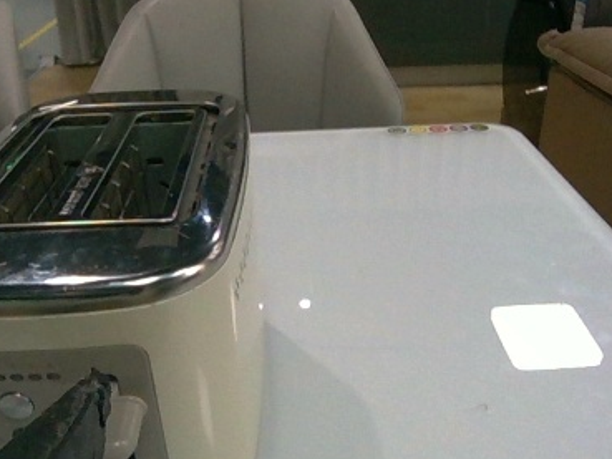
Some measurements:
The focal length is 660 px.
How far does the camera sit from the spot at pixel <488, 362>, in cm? 49.7 cm
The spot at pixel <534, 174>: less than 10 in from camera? no
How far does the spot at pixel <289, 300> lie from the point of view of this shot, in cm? 56.7 cm
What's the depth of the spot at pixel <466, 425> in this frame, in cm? 44.3 cm
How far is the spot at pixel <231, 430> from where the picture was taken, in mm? 328 mm
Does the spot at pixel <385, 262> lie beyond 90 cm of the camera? no
